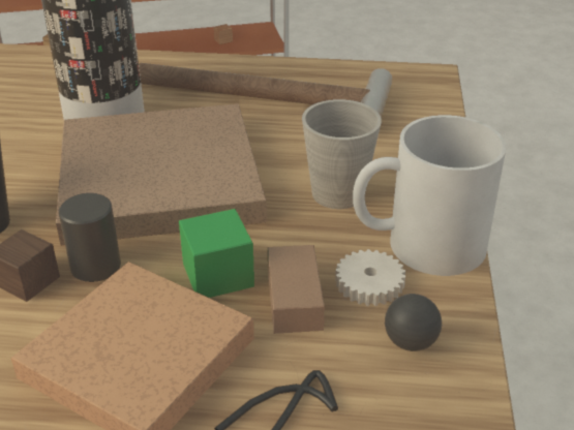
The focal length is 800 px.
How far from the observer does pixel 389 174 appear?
0.80 m

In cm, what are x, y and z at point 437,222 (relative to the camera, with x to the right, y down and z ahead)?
(12.2, 0.6, 64.4)

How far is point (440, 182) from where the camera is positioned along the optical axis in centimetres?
62.2

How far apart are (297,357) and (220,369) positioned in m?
0.06

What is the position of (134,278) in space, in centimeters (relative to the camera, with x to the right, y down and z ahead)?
(-12.1, 5.1, 63.9)

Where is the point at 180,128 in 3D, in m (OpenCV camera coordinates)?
(-0.109, -0.088, 0.819)

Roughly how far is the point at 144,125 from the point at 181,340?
0.31 meters

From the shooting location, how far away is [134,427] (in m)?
0.52

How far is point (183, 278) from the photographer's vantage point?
67.4 centimetres

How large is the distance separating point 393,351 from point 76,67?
0.44m

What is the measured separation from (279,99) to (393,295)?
342 millimetres

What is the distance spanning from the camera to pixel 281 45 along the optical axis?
2231 millimetres

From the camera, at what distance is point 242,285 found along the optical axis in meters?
0.66

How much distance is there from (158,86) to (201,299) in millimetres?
404

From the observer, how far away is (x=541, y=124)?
261.7cm

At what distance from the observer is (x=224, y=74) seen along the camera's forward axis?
0.92 meters

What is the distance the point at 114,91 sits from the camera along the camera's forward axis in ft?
2.73
